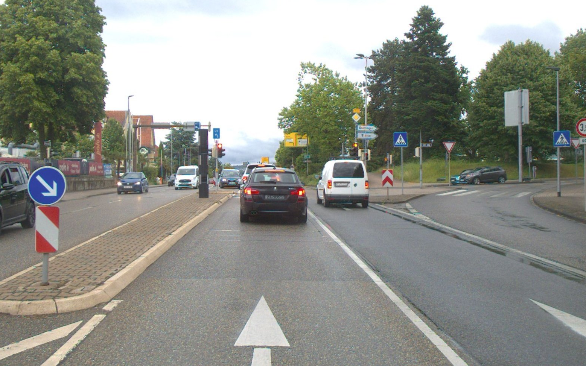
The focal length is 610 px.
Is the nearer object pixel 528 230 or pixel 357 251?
pixel 357 251

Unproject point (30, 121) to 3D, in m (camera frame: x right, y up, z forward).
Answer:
(-21.32, 4.77, 48.97)

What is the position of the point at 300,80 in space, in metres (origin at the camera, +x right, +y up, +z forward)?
(0.88, 11.51, 71.22)

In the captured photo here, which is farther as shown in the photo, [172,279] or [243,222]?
[243,222]

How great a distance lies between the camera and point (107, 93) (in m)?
52.9

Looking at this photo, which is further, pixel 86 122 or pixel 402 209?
pixel 86 122

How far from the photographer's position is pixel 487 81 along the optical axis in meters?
68.7

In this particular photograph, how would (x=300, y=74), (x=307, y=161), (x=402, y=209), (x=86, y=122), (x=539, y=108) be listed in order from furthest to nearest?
1. (x=307, y=161)
2. (x=300, y=74)
3. (x=539, y=108)
4. (x=86, y=122)
5. (x=402, y=209)

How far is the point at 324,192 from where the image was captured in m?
24.5

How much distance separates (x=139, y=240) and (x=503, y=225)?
33.2ft

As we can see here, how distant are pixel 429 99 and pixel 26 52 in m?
46.7

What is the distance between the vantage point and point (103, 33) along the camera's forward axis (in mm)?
57304

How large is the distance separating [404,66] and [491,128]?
46.1 feet

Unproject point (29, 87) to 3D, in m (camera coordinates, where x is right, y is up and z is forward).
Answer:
(-21.00, 7.22, 48.00)

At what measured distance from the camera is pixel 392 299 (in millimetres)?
7109

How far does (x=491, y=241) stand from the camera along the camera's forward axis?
42.8 feet

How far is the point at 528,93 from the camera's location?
177 feet

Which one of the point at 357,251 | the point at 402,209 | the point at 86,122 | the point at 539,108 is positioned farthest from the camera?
the point at 539,108

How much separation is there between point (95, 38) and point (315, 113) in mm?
26427

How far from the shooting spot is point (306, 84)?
70625mm

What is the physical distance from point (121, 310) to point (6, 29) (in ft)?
173

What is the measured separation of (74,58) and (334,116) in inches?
1155

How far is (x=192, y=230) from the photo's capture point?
46.0ft
